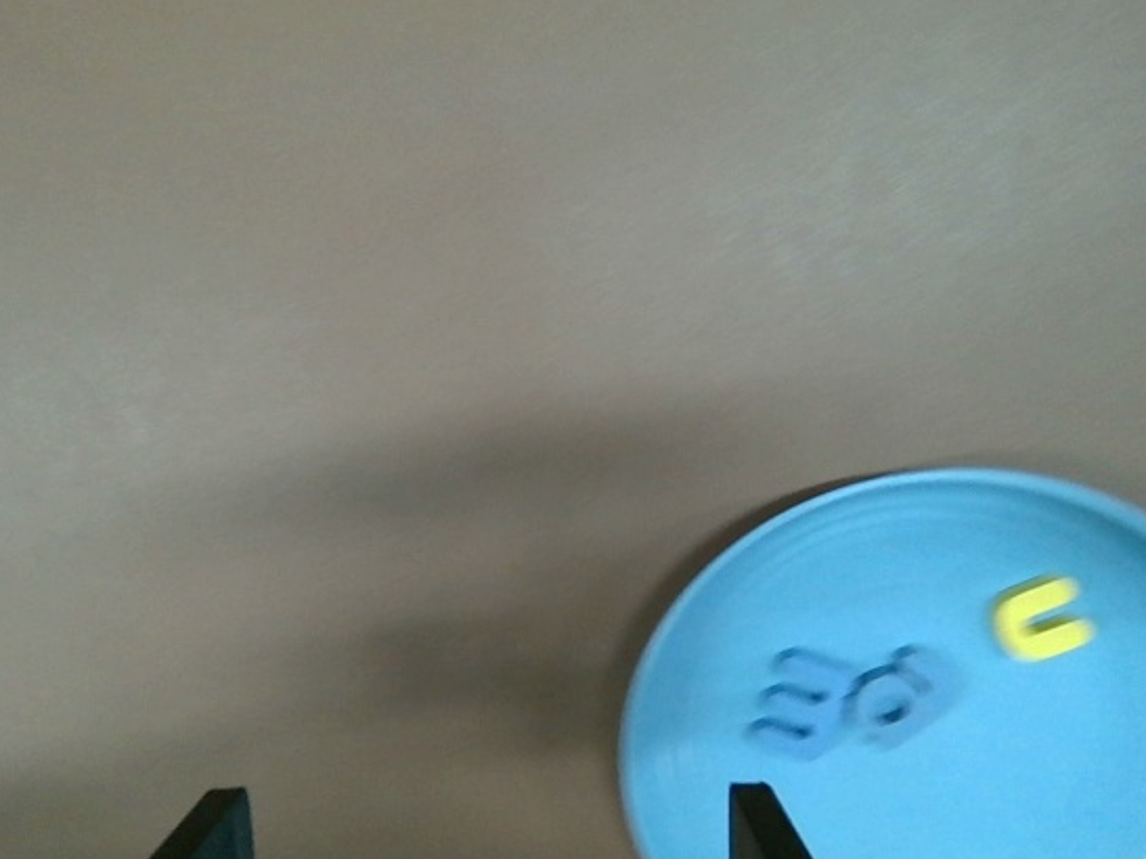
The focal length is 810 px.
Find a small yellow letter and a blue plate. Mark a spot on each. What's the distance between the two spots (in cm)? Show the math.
Small yellow letter: at (1031, 637), depth: about 25.6 cm
Blue plate: at (956, 658), depth: about 26.7 cm
Offset in the image plane: about 2.0 cm
Depth offset = 26.7 - 25.6 = 1.1 cm
Straight-line distance = sqrt(offset in the image plane^2 + depth offset^2) = sqrt(2.0^2 + 1.1^2) = 2.3 cm
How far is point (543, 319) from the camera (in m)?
0.27
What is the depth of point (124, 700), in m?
0.34
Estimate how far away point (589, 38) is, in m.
0.25
